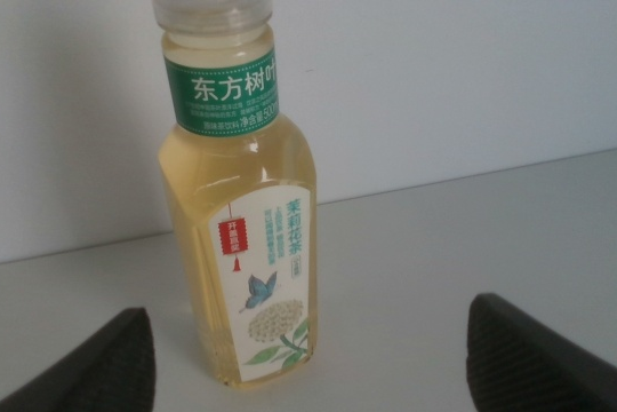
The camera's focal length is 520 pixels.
> How far past the fingertips, in the pointing direction, is the tea bottle near (235, 195)?
84 mm
> The gripper needs to line up with the tea bottle near (235, 195); what side-to-side move does that take?
27 mm to the left
